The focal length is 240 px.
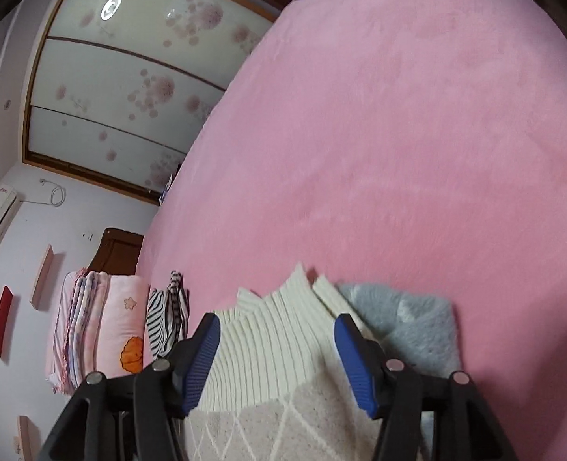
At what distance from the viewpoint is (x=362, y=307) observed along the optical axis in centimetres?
13.7

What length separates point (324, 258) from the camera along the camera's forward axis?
194mm

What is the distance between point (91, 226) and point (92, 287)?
118.7 centimetres

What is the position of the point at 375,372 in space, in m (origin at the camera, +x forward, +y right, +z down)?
(0.068, 0.032, 0.048)

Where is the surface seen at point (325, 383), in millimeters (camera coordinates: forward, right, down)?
(131, 28, 97)

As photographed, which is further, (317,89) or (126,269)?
(126,269)

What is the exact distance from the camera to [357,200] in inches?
7.22

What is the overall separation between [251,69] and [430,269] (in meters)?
0.918

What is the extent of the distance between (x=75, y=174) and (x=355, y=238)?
2721 mm

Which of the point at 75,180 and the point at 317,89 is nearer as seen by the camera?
the point at 317,89

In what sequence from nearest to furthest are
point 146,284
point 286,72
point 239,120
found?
point 286,72
point 239,120
point 146,284

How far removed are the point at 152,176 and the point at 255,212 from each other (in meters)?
2.263

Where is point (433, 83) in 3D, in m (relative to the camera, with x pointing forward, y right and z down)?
(0.142, 0.122, -0.123)

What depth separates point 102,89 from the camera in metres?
1.304

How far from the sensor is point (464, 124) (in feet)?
0.386

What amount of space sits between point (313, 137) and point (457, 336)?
24.2cm

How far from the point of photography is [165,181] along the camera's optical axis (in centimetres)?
220.7

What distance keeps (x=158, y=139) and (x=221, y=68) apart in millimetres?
827

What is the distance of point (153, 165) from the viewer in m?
2.018

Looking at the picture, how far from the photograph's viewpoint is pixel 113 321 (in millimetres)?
818

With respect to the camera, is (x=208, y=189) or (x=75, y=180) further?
(x=75, y=180)

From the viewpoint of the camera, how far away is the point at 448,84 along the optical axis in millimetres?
130

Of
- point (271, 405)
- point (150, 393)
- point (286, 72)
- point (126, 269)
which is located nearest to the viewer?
point (150, 393)
